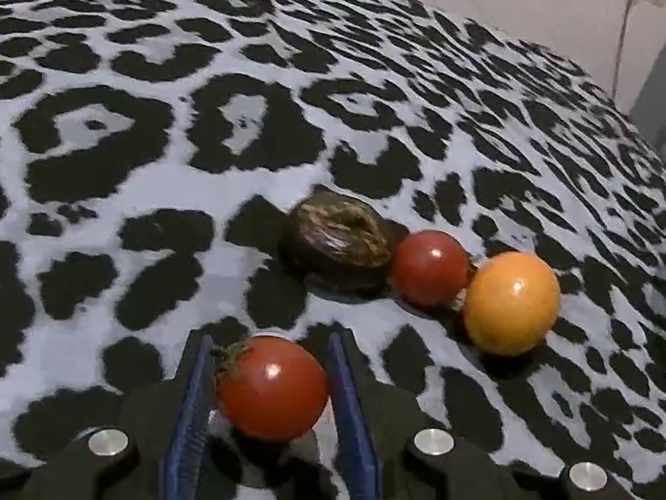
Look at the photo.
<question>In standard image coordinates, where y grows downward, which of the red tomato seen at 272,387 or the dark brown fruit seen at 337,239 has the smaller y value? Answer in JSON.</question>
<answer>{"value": "the dark brown fruit"}</answer>
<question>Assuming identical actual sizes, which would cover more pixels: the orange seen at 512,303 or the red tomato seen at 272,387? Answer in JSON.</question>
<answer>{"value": "the red tomato"}</answer>
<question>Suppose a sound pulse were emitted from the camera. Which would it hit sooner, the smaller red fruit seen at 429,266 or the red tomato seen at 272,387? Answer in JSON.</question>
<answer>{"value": "the red tomato"}</answer>
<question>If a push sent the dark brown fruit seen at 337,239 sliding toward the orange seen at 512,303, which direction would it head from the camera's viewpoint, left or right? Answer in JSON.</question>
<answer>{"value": "right"}</answer>
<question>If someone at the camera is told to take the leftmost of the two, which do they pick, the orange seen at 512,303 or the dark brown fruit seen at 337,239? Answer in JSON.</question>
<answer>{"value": "the dark brown fruit"}</answer>
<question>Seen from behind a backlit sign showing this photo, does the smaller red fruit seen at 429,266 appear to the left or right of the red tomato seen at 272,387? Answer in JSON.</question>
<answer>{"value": "left"}</answer>
